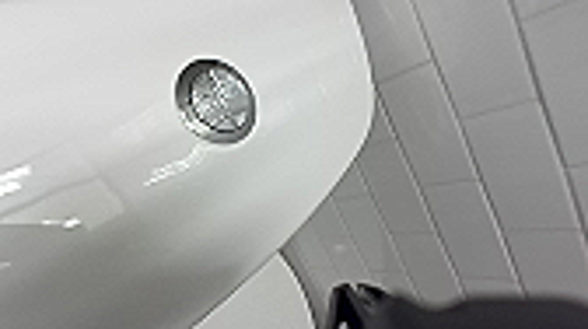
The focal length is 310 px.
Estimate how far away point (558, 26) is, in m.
0.27
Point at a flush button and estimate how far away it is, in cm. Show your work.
Location: (211, 99)
Edges: (176, 101), (253, 101)
Size in pixels = 253 - 176 = 77 px
Actual size ~ 5.3 cm
Depth = focal length * actual size / size in pixels = 310 * 5.3 / 77 = 21.3 cm
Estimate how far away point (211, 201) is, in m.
0.19
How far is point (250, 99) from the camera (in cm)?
22.4
